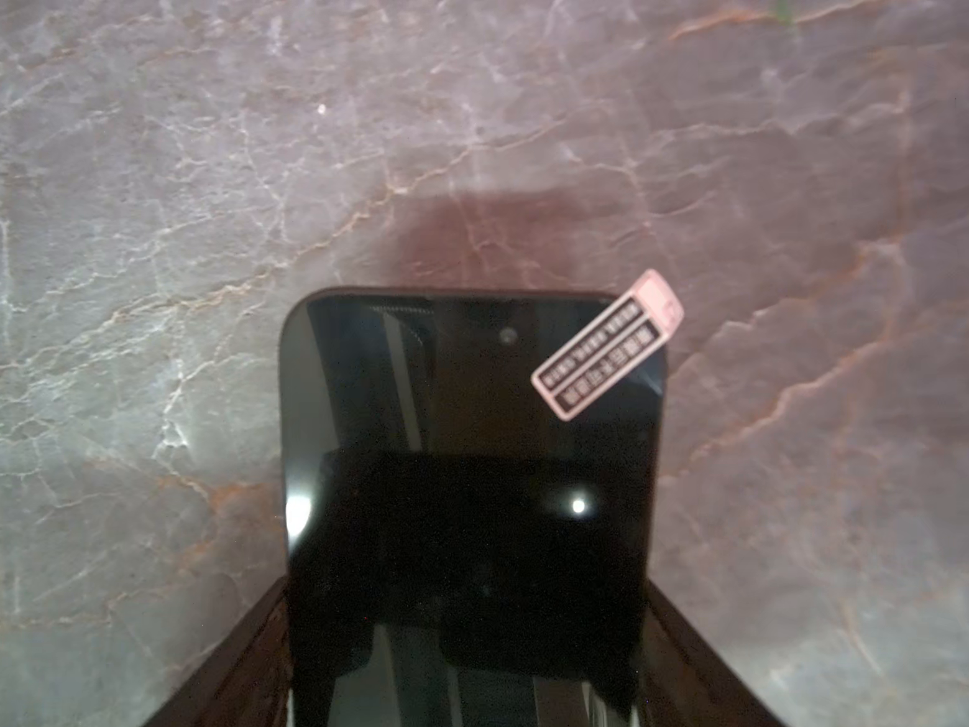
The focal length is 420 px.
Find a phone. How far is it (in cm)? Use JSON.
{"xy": [457, 657], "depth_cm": 8.1}
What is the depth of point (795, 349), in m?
0.11
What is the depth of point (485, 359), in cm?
7.6
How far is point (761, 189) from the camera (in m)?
0.11
